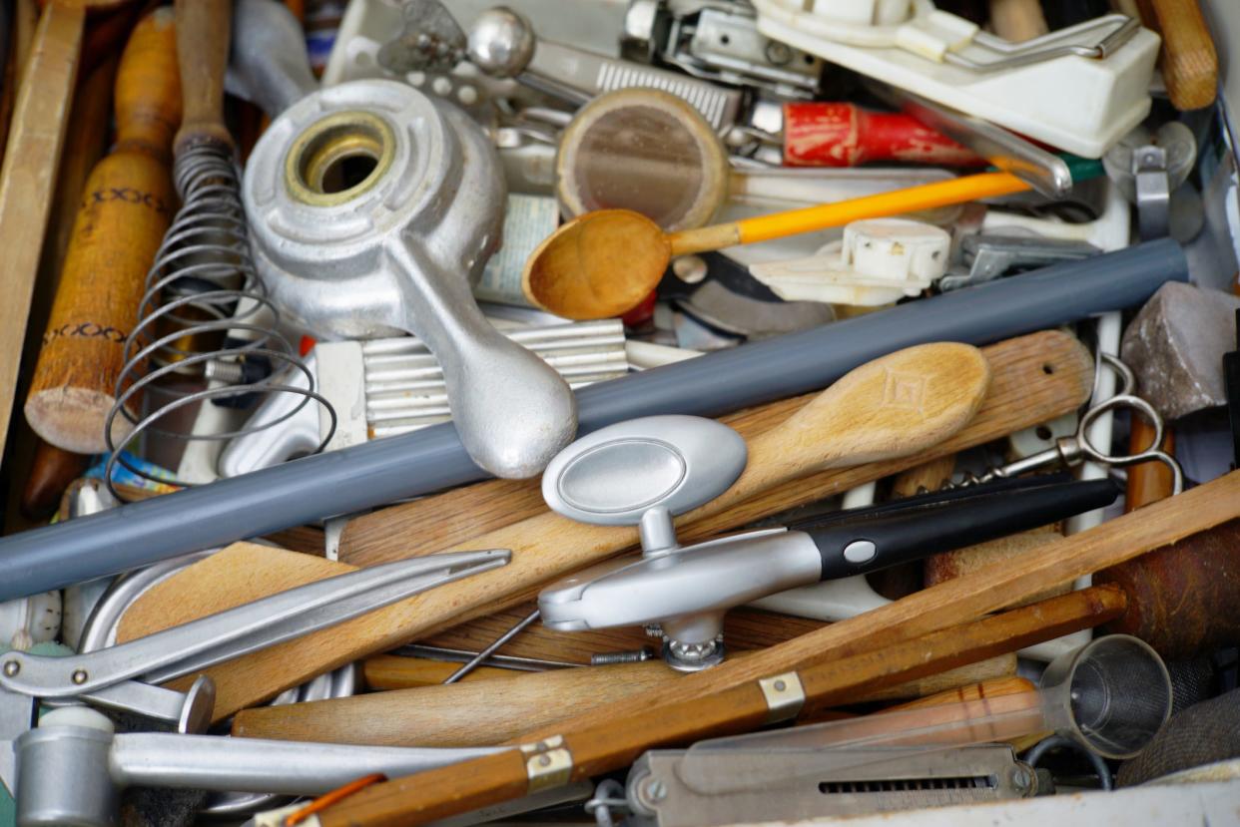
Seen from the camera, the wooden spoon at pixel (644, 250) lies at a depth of 66cm.
